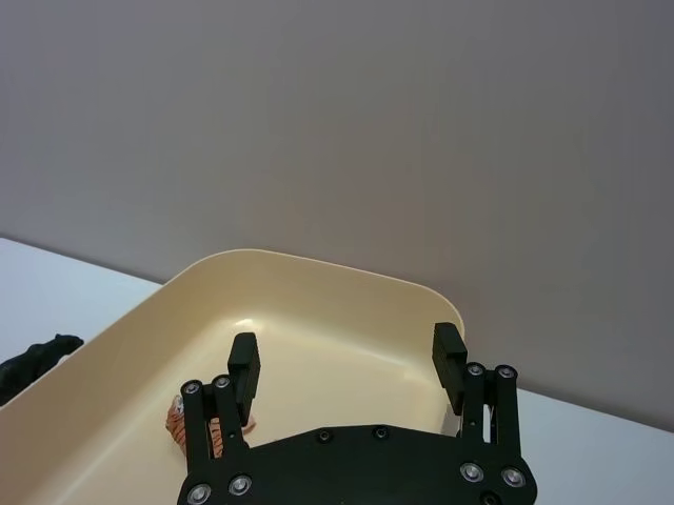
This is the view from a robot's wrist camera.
[request] camera to point (483, 157) distance pls
[reply] About 27.6 cm
[request] Tell me the distance between the camera and point (45, 51).
[reply] About 37.8 cm
[request] What's the spatial distance between point (614, 428) and point (45, 51)?
[reply] About 58.4 cm
[request] How far is point (483, 157) to point (422, 42)?
[reply] About 8.3 cm
